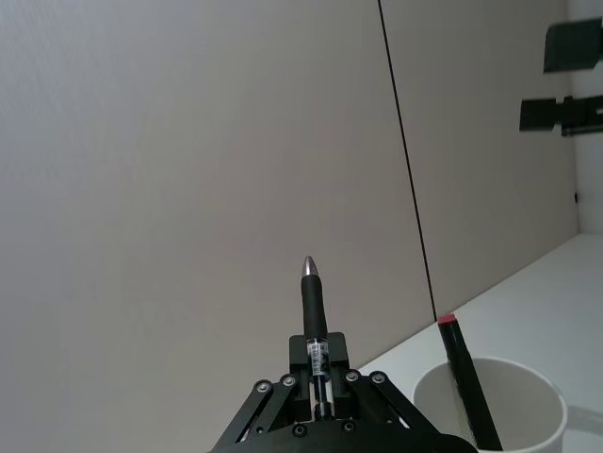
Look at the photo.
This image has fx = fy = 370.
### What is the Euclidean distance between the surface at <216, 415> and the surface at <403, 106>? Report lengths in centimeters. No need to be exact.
43 centimetres.

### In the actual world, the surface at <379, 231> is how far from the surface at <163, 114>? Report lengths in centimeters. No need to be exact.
29 centimetres.

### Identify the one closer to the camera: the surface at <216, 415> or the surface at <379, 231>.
The surface at <216, 415>.

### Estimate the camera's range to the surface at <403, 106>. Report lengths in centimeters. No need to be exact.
49 centimetres.

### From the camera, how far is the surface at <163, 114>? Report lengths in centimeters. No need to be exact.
35 centimetres.

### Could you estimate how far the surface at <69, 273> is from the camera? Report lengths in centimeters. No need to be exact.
32 centimetres.

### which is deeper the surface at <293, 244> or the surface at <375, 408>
The surface at <293, 244>.

